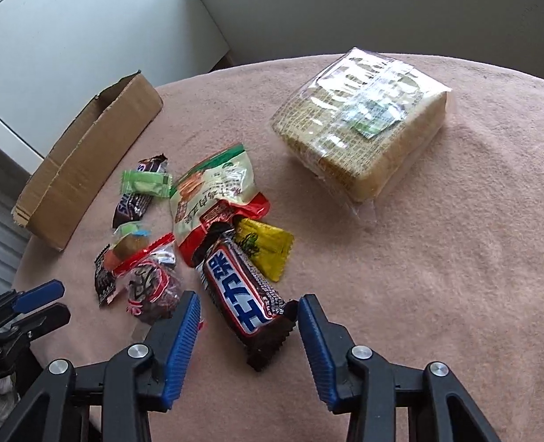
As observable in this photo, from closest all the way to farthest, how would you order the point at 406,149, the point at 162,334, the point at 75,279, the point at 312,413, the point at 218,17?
the point at 162,334 → the point at 312,413 → the point at 406,149 → the point at 75,279 → the point at 218,17

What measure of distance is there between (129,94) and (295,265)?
0.976ft

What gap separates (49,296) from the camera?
0.183m

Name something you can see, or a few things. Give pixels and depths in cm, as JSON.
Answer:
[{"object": "large wrapped cracker pack", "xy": [363, 123], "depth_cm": 14.2}, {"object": "pink cloth-covered table", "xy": [442, 304], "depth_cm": 10.8}, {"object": "blue-label chocolate bar", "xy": [243, 293], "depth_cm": 12.0}, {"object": "yellow sachet", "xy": [264, 249], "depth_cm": 15.1}]

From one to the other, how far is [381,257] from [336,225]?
3.3cm

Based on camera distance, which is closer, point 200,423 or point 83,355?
point 200,423

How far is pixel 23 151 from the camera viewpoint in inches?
12.42

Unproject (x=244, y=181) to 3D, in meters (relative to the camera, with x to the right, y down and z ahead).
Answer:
(-0.019, -0.028, 0.188)

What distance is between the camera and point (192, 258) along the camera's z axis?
6.75 inches

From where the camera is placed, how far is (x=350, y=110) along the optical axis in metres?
0.147

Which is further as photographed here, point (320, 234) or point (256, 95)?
point (256, 95)

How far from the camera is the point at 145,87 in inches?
11.95

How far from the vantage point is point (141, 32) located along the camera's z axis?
47.1cm

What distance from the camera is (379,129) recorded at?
0.137 meters

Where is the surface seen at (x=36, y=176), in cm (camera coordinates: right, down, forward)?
(-37.3, -7.7, 31.2)

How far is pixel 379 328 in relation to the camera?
0.115 m

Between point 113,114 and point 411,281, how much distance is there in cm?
34.1

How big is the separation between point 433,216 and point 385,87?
0.083m
